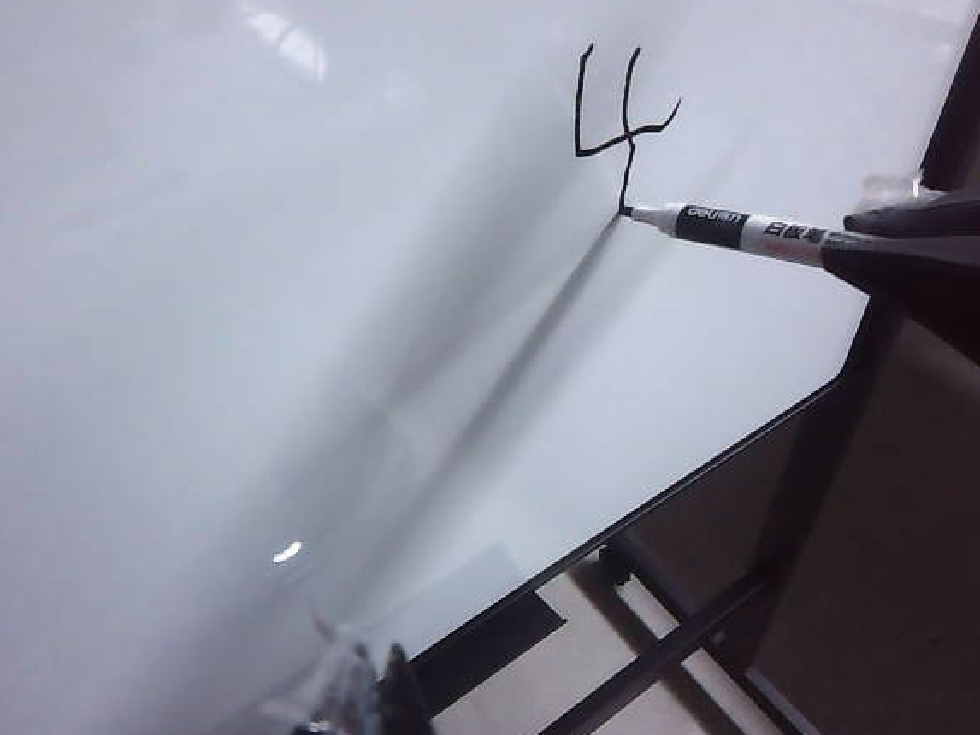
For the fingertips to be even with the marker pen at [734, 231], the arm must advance 23.1 cm.
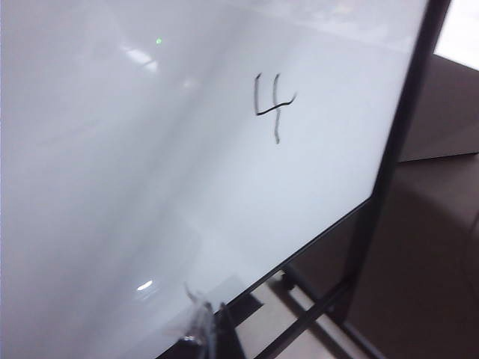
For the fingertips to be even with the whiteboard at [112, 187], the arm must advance 18.2 cm.
